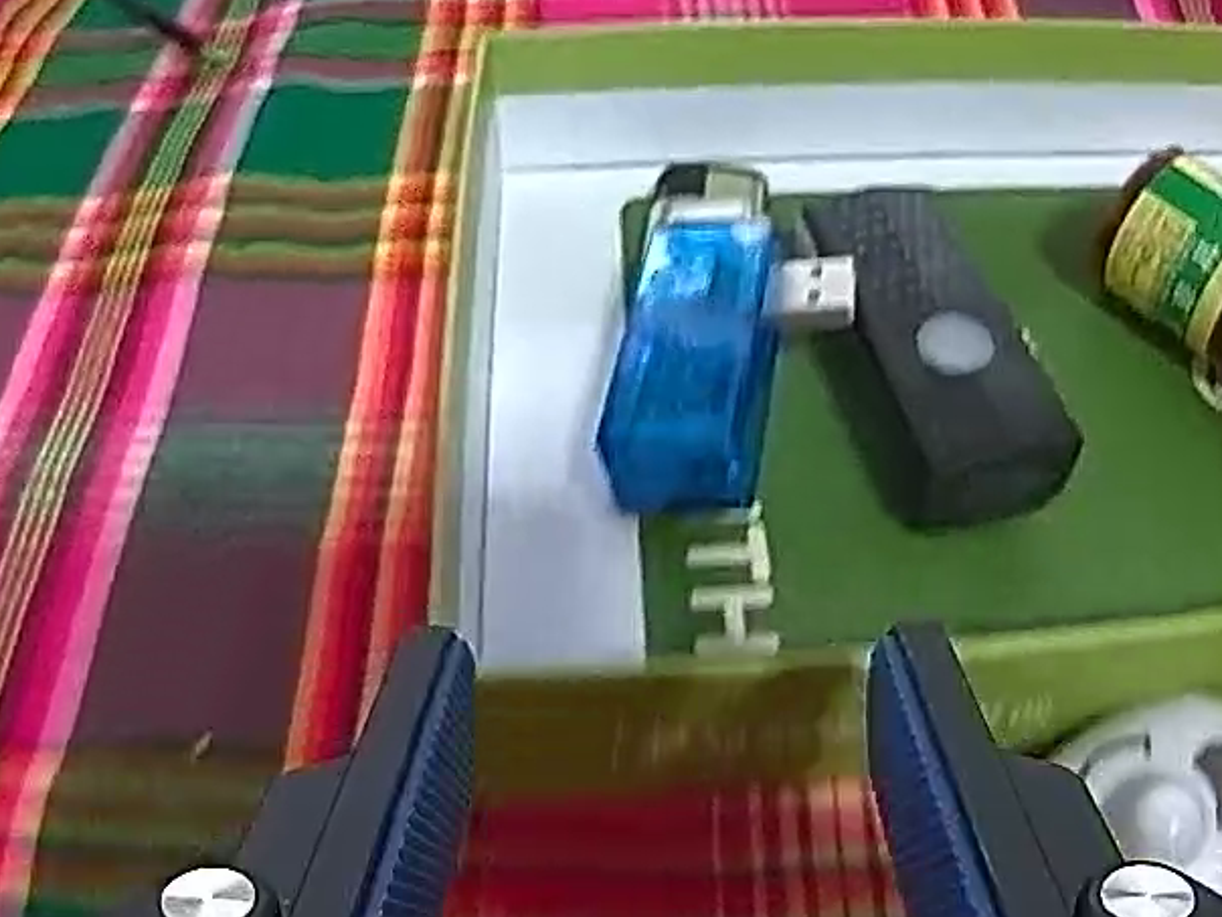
Which way should the black remote slide to get closer to the centre of the photo, left or right?
=> left
If a printed copy of the photo were rotated by 180 degrees twice, where would the black remote be, left or right?
=> right
